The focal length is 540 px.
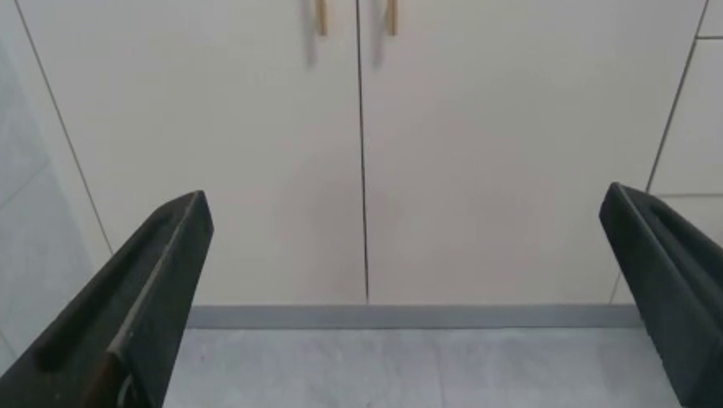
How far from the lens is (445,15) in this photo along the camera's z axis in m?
0.634

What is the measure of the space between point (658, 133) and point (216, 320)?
806 mm

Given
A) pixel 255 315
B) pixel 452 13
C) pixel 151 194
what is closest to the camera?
pixel 452 13

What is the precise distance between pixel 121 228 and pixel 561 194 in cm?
66.6

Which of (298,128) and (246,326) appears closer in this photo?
(298,128)

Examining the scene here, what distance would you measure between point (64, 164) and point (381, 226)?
0.465 m

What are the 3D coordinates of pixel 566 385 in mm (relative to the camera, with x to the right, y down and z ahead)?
(351, 310, 885)

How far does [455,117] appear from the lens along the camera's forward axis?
70.7cm

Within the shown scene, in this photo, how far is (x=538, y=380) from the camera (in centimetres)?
89.6

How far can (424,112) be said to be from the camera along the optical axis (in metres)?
0.703

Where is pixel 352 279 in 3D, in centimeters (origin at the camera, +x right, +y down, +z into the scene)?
(-1.5, 12.5, 87.4)

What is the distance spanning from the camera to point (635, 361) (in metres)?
0.915

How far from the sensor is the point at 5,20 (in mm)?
649

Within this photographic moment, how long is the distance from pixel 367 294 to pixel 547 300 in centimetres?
30.7

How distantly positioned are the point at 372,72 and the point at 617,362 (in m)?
0.670

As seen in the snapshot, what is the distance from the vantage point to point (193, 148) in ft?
2.429

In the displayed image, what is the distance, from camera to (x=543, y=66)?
0.666m

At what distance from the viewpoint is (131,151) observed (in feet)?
2.448

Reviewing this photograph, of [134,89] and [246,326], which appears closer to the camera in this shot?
[134,89]

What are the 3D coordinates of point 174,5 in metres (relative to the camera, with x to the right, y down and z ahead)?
(-0.219, -0.232, 0.634)

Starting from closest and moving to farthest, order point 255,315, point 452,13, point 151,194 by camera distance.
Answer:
point 452,13 → point 151,194 → point 255,315

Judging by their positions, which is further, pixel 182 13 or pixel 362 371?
pixel 362 371

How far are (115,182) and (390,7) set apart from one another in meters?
0.463
